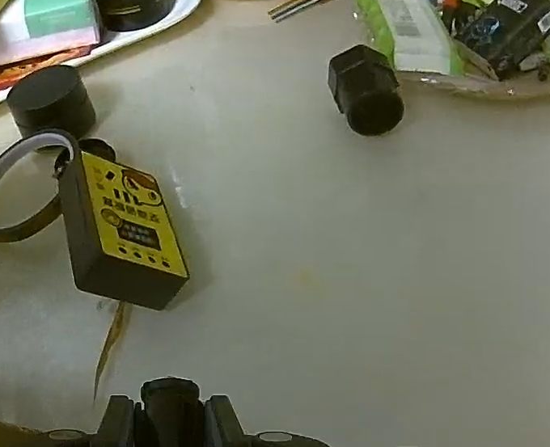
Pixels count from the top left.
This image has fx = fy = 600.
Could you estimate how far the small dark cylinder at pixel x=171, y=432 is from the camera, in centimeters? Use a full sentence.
From the lens, the small dark cylinder at pixel x=171, y=432 is about 12.2cm away.
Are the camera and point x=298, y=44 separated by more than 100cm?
no
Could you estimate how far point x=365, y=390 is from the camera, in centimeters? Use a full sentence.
In this image, the depth of point x=365, y=390 is roughly 27.6cm.
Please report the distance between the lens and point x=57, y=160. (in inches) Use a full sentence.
The distance from the camera to point x=57, y=160 is 14.7in.
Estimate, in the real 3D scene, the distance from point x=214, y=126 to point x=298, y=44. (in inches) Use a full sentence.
From point x=214, y=126 to point x=298, y=44 it is 4.6in.
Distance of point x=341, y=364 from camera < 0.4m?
yes
